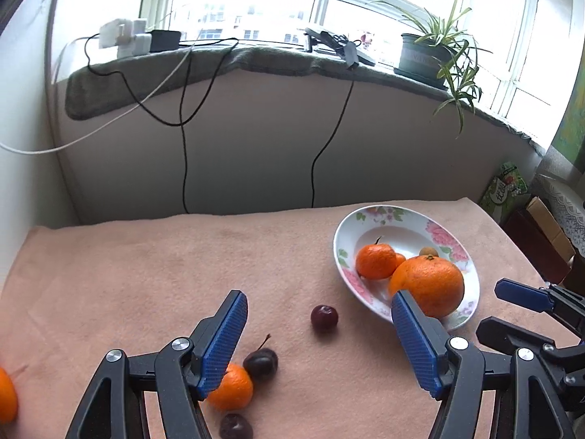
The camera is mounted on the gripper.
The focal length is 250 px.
Q: Which way would a fan aimed from the dark cherry at (323, 316) at the potted plant push the air, right or left as seen by the camera?
A: Right
Q: To wedge a folded napkin into the gap between the dark cherry at (323, 316) and the potted plant, which side of the dark cherry at (323, 316) should it go against, from the camera's view: left or right?
A: Right
Q: If the dark cherry at (323, 316) is ranked as less distant from the camera than the potted plant, is that ranking wrong or correct?
A: Correct
Q: When painting this scene from back to front, would the dark cherry at (323, 316) be painted after the potted plant?
A: Yes
